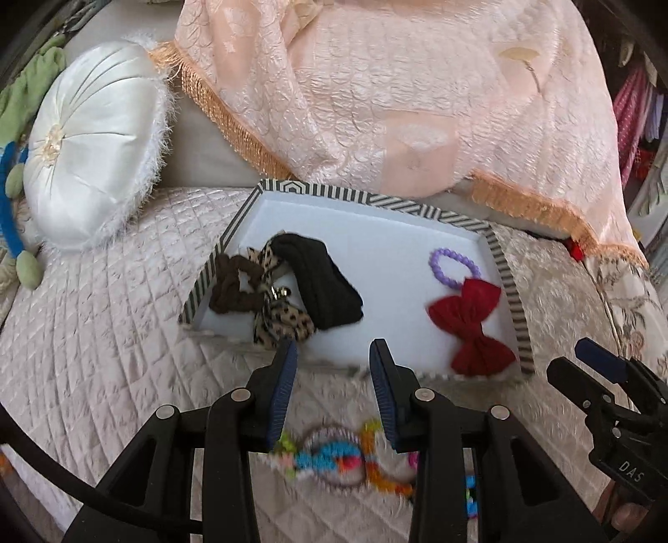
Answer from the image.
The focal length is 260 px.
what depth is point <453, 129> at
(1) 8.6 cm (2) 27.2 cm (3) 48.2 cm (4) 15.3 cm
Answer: (2) 27.2 cm
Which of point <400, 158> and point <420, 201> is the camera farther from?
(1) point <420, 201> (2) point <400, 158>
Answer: (1) point <420, 201>
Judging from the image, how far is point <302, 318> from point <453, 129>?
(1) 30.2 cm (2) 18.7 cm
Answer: (1) 30.2 cm
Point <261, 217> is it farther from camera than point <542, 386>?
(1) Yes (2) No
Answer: (1) Yes
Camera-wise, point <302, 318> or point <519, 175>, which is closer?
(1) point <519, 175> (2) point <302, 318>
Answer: (2) point <302, 318>
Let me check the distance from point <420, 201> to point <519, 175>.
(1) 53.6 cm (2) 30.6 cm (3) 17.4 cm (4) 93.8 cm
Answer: (3) 17.4 cm
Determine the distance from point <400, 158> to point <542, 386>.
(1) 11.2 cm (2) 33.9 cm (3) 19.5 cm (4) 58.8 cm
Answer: (2) 33.9 cm
